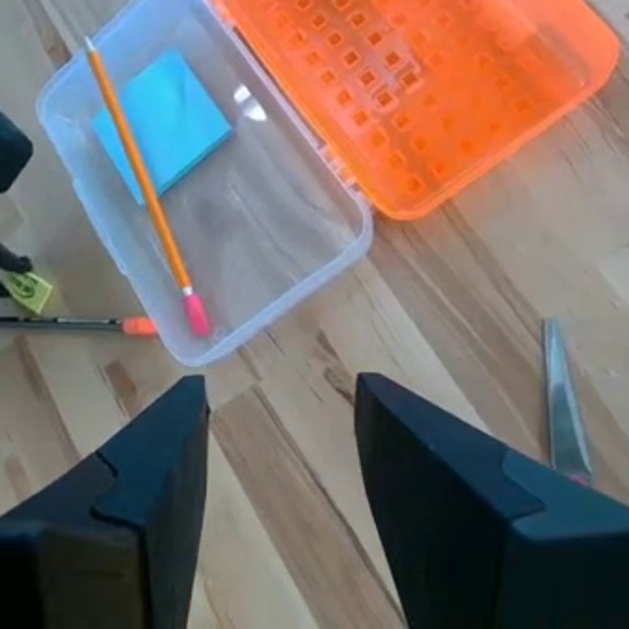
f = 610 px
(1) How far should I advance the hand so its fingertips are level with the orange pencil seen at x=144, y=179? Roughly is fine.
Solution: 11 in
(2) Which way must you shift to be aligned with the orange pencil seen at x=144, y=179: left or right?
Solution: left
